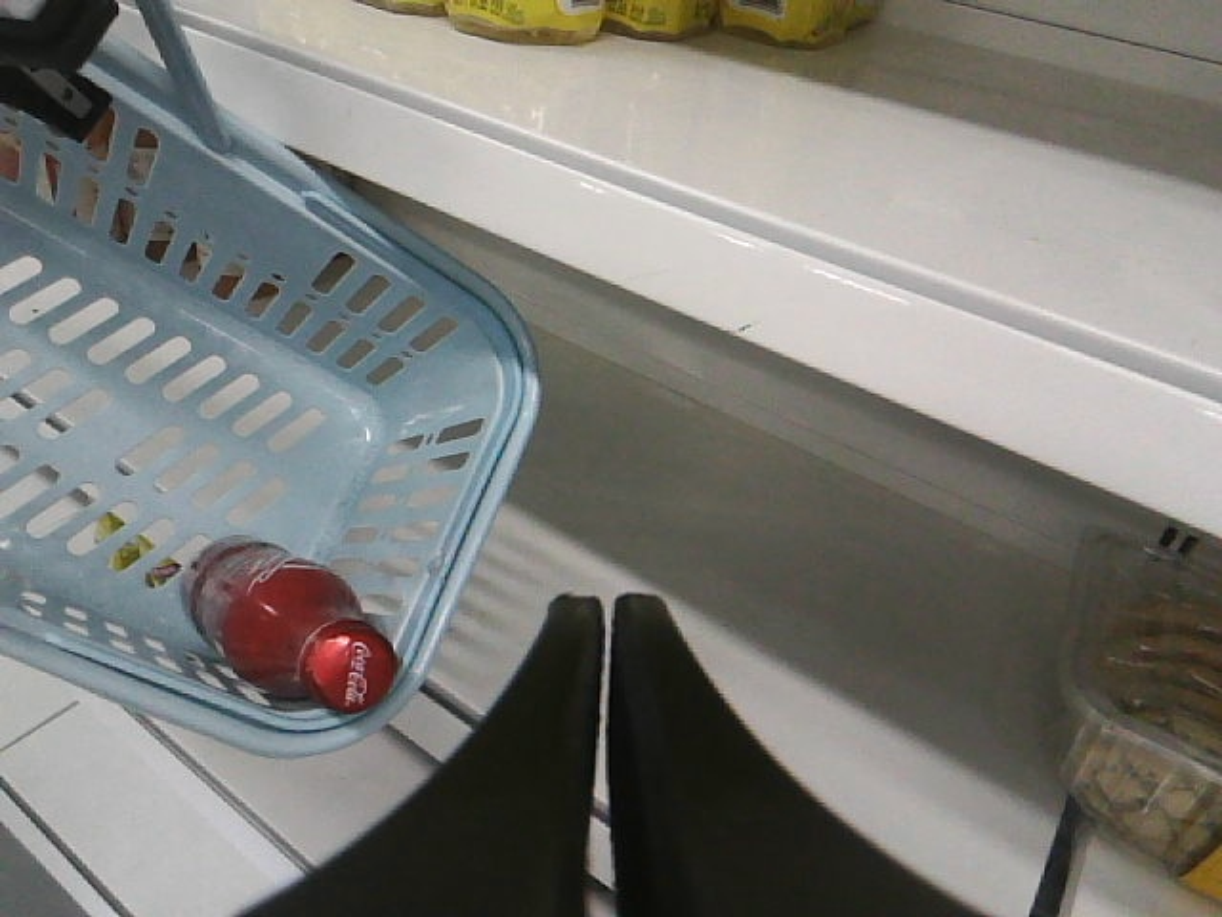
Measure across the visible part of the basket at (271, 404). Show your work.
True span ≈ 22.8 cm
Edge pixels: (271, 140), (271, 755)
Apparent span = 755 − 140 = 615 px
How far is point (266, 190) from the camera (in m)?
0.385
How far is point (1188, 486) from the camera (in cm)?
22.9
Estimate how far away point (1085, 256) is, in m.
0.273
